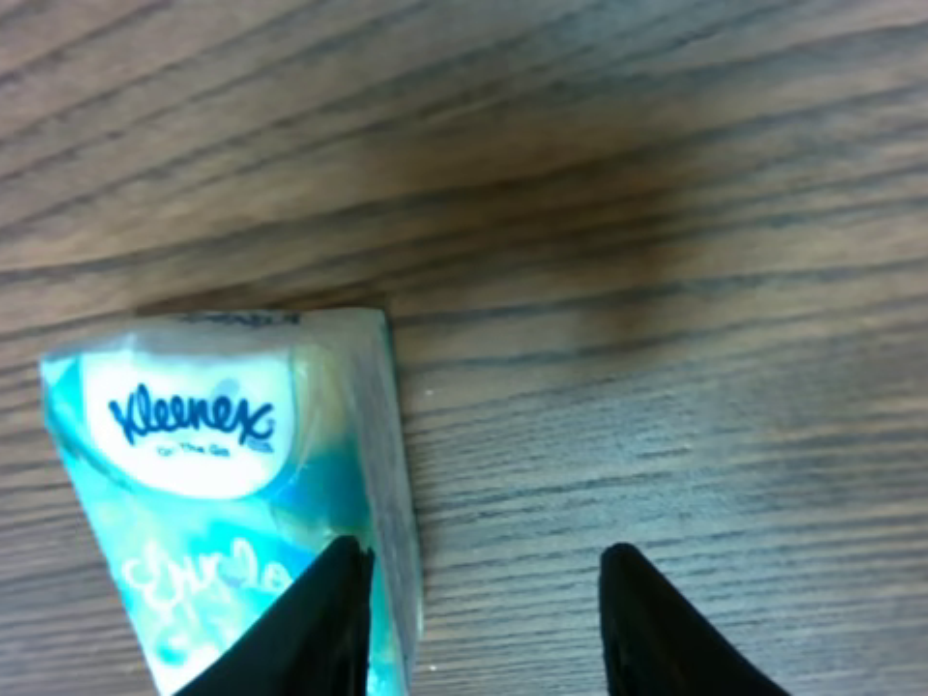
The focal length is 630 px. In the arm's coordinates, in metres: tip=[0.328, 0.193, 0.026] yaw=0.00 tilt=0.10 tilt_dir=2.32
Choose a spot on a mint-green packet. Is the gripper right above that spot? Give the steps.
Mint-green packet: at (223, 418)
Spot straight below the gripper: (514, 462)
Offset right in the picture ~ -0.043 m
Offset up in the picture ~ 0.023 m
Picture right, in the arm's axes = (cos(yaw), sin(yaw)) = (cos(0.00), sin(0.00)) = (1.000, 0.000)
Picture up, in the arm's axes = (-sin(yaw), cos(yaw)) = (0.000, 1.000)
Move = offset right * picture right + offset up * picture up = -0.043 * (1.000, 0.000) + 0.023 * (0.000, 1.000) = (-0.043, 0.023) m
New position = tip + move = (0.328, 0.193) + (-0.043, 0.023) = (0.285, 0.216) m
Distance to move = sqrt((-0.043)**2 + 0.023**2) = 0.049 m
Lined up (within 0.02 m)? 0.049 >= 0.02, so no
